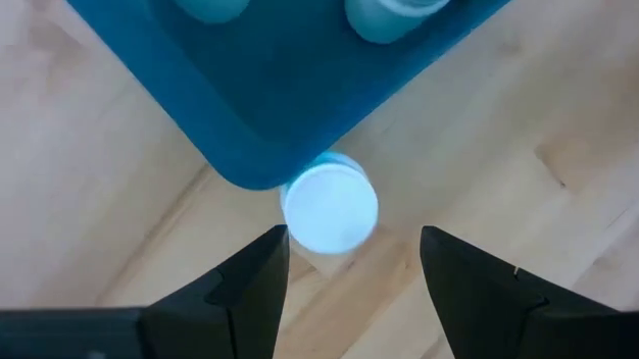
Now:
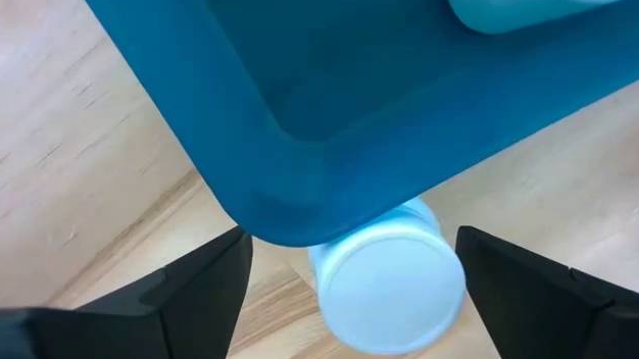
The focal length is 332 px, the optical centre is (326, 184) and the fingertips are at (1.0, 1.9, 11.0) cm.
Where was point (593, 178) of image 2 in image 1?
[490, 131]
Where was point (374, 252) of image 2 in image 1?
[314, 183]
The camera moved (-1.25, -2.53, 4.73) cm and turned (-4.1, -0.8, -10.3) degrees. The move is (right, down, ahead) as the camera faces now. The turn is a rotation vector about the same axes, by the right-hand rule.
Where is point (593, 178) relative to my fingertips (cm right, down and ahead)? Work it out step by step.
In image 1: (490, 131)
Lens distortion: small
Corrected for the turn = (490, 131) rotated by (4.1, 0.8, 10.3) degrees = (507, 137)
Disparity in x = 507 − 593 = -86 px
Pixels from centre = 507 − 326 = 181 px
Depth = (focal length × move right − pixels from centre × move ahead) ÷ disparity = (332 × (-1.25) − 181 × 4.73) ÷ (-86) = (-415 − 856.13) ÷ (-86) = -1271.13 ÷ (-86) = 14.8 cm
Right of the camera ≈ 12.1 cm
Down from the camera ≈ -0.3 cm
Offset = (right, down, depth) − fingertips = (12.1, -0.3, 14.8) − (1.0, 1.9, 11.0) = (11.1, -2.2, 3.8) cm
Between the fingers? no
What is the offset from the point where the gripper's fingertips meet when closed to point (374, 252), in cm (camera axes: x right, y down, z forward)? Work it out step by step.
In image 1: (314, 183)
Lens distortion: small
Corrected for the turn = (314, 183) rotated by (4.1, 0.8, 10.3) degrees = (321, 158)
Disparity in y = 158 − 252 = -94 px
Pixels from centre = 158 − 184 = -26 px
Depth = (focal length × move down − pixels from centre × move ahead) ÷ disparity = (332 × (-2.53) − (-26) × 4.73) ÷ (-94) = (-839.96 − (-122.98)) ÷ (-94) = -716.98 ÷ (-94) = 7.6 cm
Right of the camera = (x − centre x) × depth ÷ focal length = (374 − 326) × 7.6 ÷ 332 = 1.1 cm
Down from the camera = (y − centre y) × depth ÷ focal length = (252 − 184) × 7.6 ÷ 332 = 1.6 cm
Offset = (right, down, depth) − fingertips = (1.1, 1.6, 7.6) − (1.0, 1.9, 11.0) = (0.1, -0.3, -3.4) cm
Between the fingers? maybe
